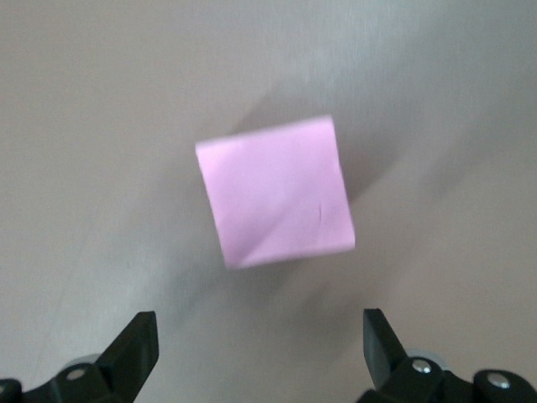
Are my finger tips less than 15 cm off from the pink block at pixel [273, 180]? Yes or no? yes
